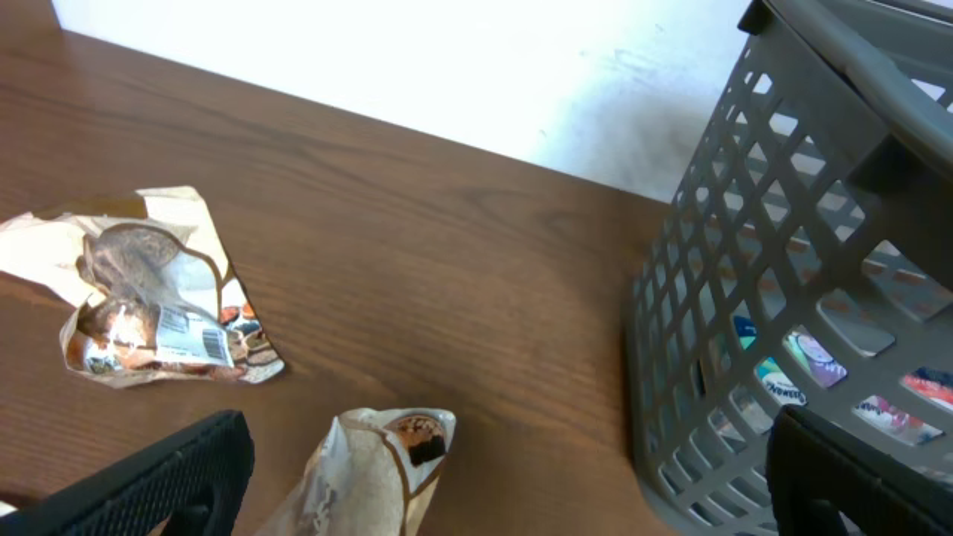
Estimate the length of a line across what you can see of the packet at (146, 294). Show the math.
Physical size ≈ 13.0 cm
Edges: (60, 337), (226, 256)
Size in the image = √((226 − 60)² + (337 − 256)²) = 185 px
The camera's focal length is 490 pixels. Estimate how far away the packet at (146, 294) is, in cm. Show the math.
Distance = focal length × physical size ÷ size in the image = 490 × 13.0 ÷ 185 = 34.4 cm
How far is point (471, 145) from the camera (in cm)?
60.7
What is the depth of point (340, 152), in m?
0.532
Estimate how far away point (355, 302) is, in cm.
39.4
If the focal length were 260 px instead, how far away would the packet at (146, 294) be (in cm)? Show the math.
Distance = focal length × physical size ÷ size in the image = 260 × 13.0 ÷ 185 = 18.3 cm
